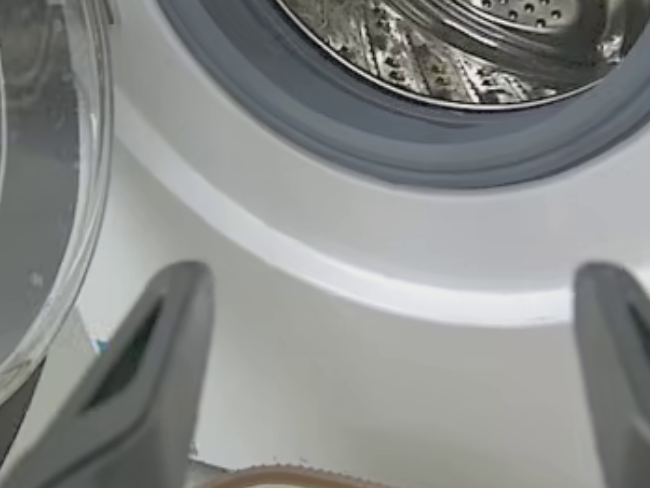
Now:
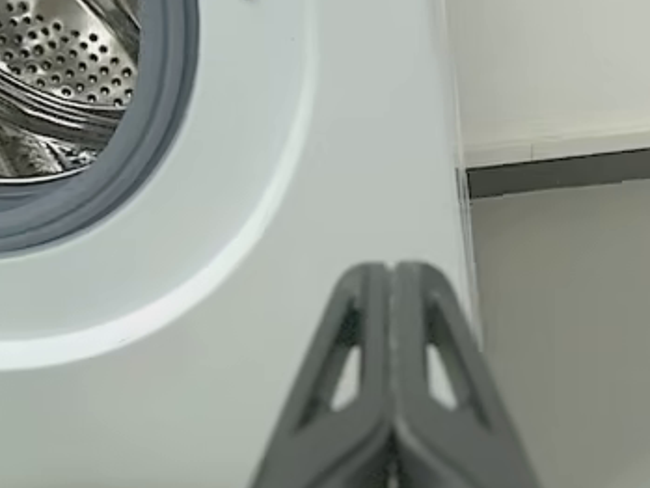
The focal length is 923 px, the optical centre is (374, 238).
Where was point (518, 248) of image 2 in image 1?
out of view
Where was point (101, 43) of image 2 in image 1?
out of view
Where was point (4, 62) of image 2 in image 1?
out of view
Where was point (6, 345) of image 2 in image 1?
[410, 287]
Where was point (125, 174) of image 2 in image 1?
[619, 119]
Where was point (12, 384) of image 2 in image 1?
[407, 331]
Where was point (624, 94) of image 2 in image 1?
out of view
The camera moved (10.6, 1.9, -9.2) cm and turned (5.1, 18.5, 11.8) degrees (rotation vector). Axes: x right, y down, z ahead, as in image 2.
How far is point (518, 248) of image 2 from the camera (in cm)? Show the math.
Same point in image 1: out of view, so can't triangulate
Depth by eye ≈ 109.6 cm
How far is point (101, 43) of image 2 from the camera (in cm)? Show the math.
Same point in image 1: out of view, so can't triangulate
Depth by eye ≈ 91.0 cm
